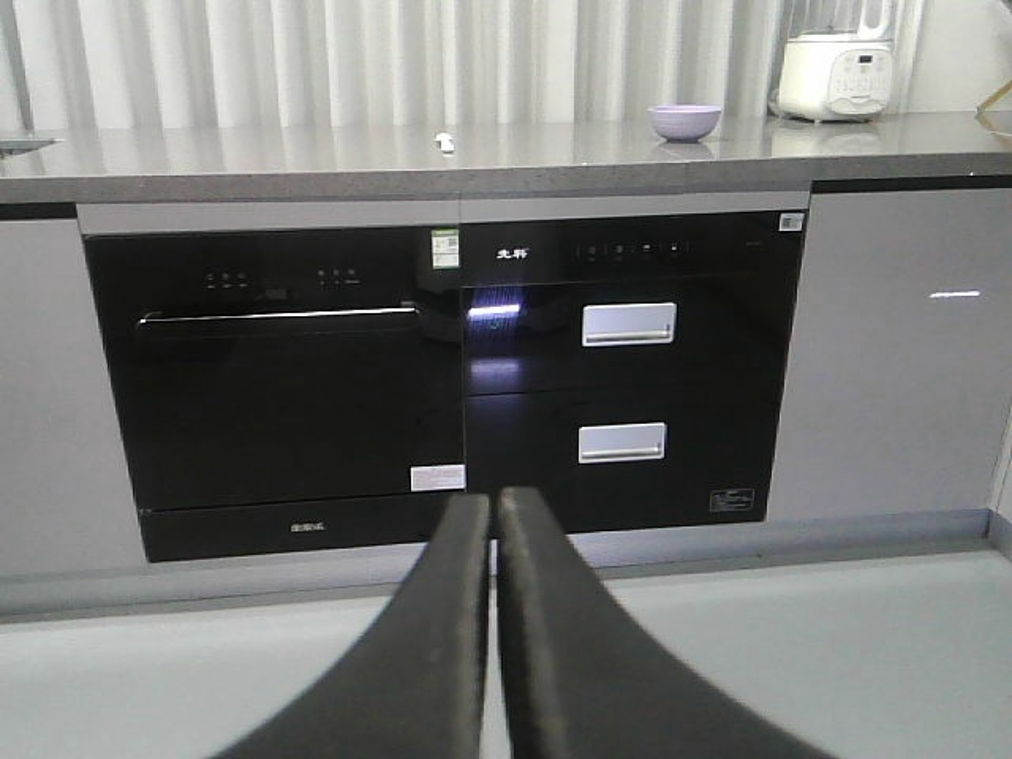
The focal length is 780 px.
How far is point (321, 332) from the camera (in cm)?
131.1
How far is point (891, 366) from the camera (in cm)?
145.4
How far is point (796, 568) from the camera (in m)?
1.593
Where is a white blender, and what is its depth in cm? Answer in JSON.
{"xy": [837, 60], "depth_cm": 163.9}
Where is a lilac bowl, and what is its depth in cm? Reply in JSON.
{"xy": [683, 120], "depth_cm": 142.1}
